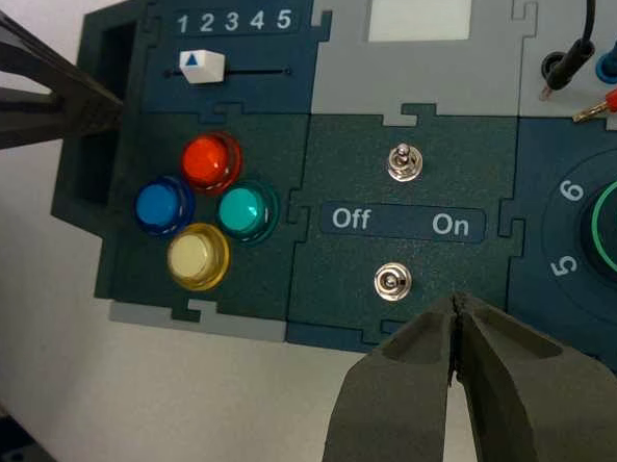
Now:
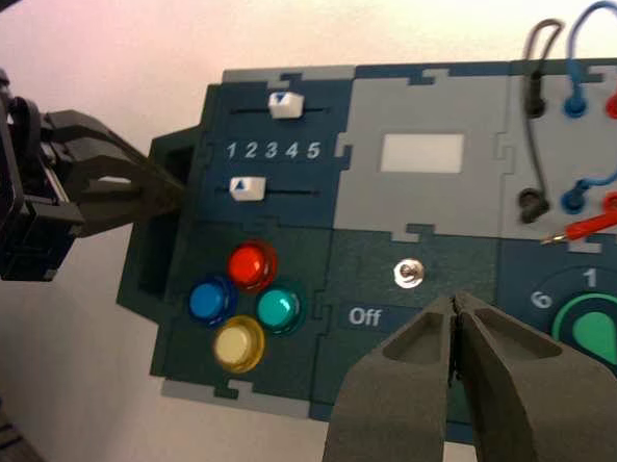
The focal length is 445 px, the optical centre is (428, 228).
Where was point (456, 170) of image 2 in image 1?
[462, 35]
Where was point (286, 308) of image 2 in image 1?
[254, 211]
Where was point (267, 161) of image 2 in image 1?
[228, 35]
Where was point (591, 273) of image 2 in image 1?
out of view
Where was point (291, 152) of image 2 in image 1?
[257, 22]
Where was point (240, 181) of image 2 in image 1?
[192, 55]
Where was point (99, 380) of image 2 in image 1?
[54, 316]
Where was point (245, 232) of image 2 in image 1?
[201, 123]
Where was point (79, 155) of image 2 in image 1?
out of view
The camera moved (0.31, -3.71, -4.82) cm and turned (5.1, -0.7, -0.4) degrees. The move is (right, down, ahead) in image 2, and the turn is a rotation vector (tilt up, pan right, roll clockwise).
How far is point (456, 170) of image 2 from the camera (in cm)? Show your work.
In image 1: (462, 35)
Lens distortion: small
Corrected for the turn = (462, 35) rotated by (-5.1, 0.7, 0.4) degrees = (467, 81)
Shift in y = 81 − 170 = -89 px
Pixels from centre = 81 − 228 = -147 px
Depth = (focal length × move down − pixels from centre × move ahead) ÷ shift = (445 × (-3.71) − (-147) × (-4.82)) ÷ (-89) = (-1650.95 − 708.54) ÷ (-89) = -2359.49 ÷ (-89) = 26.5 cm
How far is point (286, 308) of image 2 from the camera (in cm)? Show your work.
In image 1: (254, 211)
Lens distortion: small
Corrected for the turn = (254, 211) rotated by (-5.1, 0.7, 0.4) degrees = (260, 249)
Shift in y = 249 − 308 = -59 px
Pixels from centre = 249 − 228 = 21 px
Depth = (focal length × move down − pixels from centre × move ahead) ÷ shift = (445 × (-3.71) − 21 × (-4.82)) ÷ (-59) = (-1650.95 − (-101.22)) ÷ (-59) = -1549.73 ÷ (-59) = 26.3 cm
